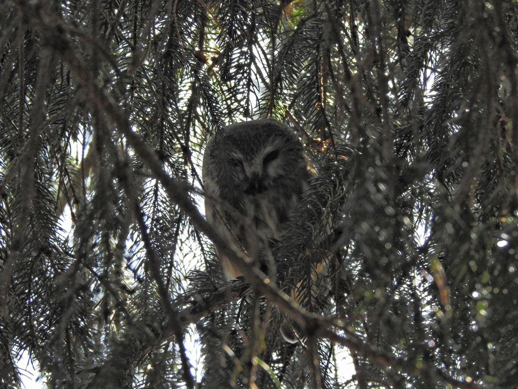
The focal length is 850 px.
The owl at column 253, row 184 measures 0.08 metres across.
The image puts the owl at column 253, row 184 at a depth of 0.65 metres.
